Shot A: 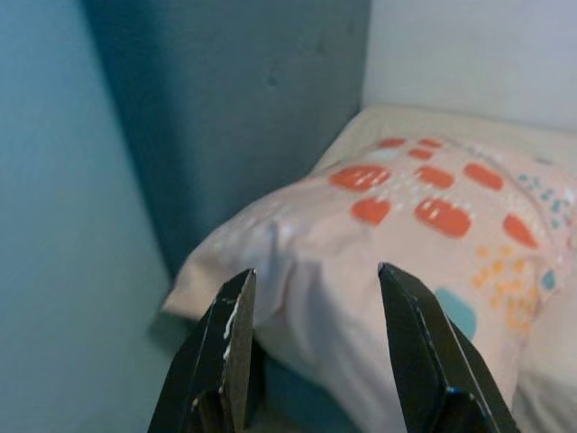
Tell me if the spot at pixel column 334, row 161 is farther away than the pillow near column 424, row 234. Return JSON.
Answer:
{"answer": true}
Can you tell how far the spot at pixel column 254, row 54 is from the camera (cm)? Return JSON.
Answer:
{"answer_cm": 46.0}
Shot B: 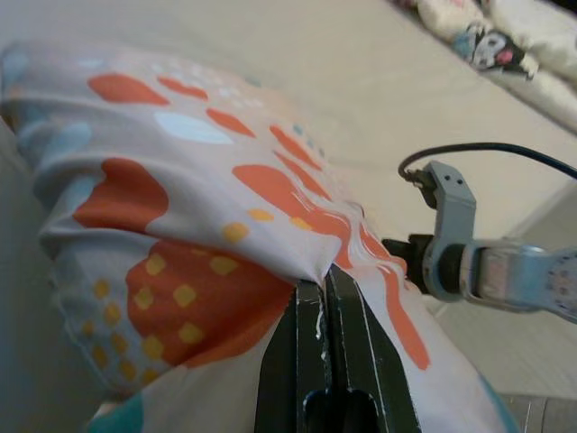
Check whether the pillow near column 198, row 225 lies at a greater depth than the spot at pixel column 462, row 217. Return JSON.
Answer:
{"answer": false}
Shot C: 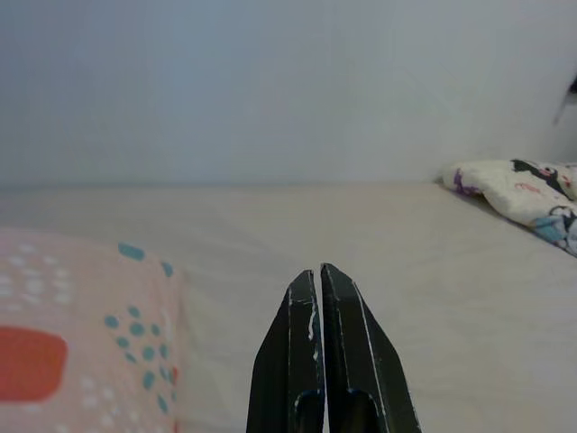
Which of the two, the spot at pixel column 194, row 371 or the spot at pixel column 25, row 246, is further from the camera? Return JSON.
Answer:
{"answer": "spot at pixel column 194, row 371"}
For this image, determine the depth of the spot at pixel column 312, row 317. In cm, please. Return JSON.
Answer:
{"answer_cm": 8.5}
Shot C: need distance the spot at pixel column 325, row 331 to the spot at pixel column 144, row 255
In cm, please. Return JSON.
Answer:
{"answer_cm": 42.4}
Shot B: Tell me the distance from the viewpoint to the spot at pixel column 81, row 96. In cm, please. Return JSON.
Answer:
{"answer_cm": 22.1}
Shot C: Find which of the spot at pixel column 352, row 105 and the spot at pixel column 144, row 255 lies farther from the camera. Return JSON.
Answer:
{"answer": "spot at pixel column 352, row 105"}
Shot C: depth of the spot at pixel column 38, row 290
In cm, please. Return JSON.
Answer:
{"answer_cm": 29.2}
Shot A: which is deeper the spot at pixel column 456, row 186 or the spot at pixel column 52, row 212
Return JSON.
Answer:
{"answer": "spot at pixel column 456, row 186"}
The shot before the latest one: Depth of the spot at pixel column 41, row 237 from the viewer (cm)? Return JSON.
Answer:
{"answer_cm": 17.7}
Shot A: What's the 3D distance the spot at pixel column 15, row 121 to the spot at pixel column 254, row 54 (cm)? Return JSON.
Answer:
{"answer_cm": 27.2}
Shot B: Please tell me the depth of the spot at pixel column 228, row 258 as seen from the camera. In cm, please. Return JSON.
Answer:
{"answer_cm": 12.4}
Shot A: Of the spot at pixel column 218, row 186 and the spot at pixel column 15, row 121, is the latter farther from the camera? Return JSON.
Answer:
{"answer": false}
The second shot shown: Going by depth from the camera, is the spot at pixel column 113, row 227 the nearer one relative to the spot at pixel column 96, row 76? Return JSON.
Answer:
{"answer": true}
